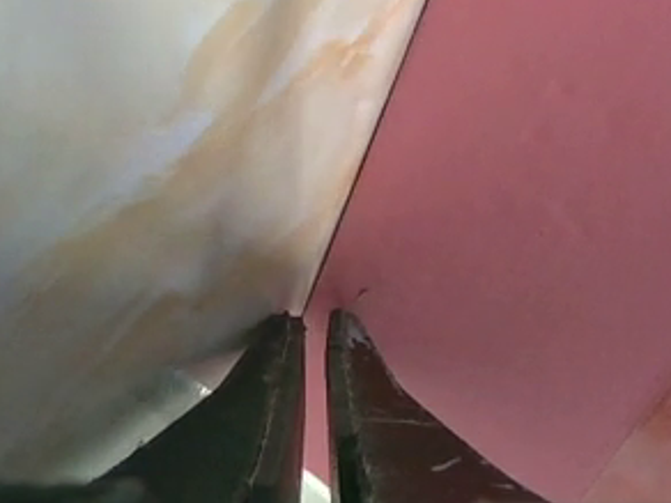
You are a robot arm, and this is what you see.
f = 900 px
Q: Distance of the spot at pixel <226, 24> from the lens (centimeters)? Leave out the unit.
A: 8.2
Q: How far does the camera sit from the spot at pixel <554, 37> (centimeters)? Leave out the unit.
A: 11.1
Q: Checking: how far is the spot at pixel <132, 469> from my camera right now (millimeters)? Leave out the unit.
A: 85
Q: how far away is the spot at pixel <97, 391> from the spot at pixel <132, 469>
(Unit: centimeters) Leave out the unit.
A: 2.4
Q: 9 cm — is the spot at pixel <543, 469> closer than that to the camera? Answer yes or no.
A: no
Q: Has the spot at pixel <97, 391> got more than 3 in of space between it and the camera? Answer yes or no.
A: yes
